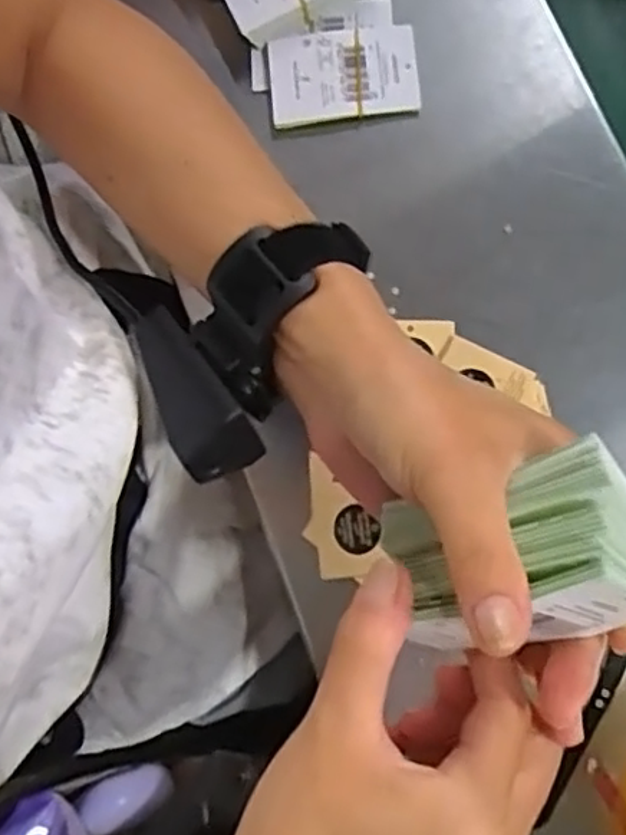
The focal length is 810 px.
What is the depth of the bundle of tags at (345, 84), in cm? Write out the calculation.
Opposite edges: (269, 85), (417, 65)
True size ≈ 7.9 cm
Size in pixels = √((417 − 269)² + (85 − 65)²) = 149 px
Depth = focal length × true size ÷ size in pixels = 810 × 7.9 ÷ 149 = 42.9 cm
